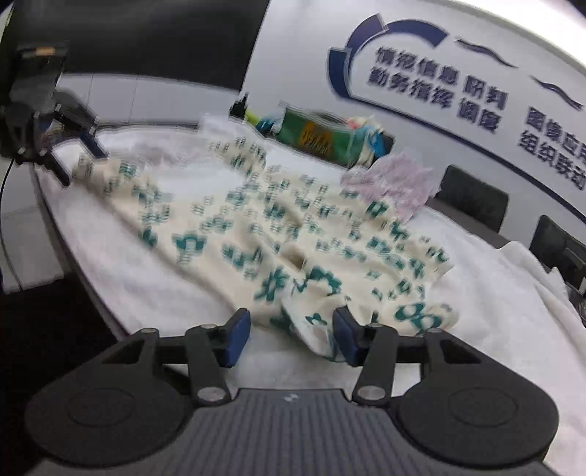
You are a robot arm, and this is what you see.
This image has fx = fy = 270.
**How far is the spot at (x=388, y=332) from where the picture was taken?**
approx. 0.088 metres

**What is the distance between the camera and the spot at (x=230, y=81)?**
approx. 2.387 metres

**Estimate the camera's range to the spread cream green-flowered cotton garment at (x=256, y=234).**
approx. 0.223 metres

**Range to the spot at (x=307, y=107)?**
approx. 2.814 metres

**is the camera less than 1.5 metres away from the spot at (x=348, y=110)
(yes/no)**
no

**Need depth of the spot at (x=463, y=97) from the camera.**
approx. 1.954 metres

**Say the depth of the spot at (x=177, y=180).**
approx. 0.356 metres

